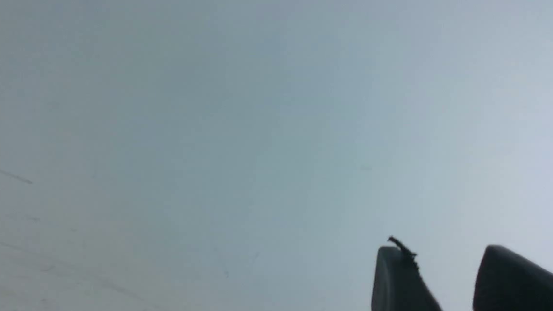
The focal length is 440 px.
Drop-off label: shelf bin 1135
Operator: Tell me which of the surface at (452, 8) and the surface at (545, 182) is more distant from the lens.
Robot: surface at (545, 182)
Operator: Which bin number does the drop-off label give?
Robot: The label gives bin number 1135.
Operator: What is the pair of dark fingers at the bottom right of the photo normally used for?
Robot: They are normally used for gripping and picking things up.
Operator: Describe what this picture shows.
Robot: A mostly blank, pale bluish-grey surface with a few faint dark streaks at the left, and two dark gripper fingertips at the bottom right.
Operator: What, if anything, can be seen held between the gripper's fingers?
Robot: Nothing can be seen held between the gripper's fingers.
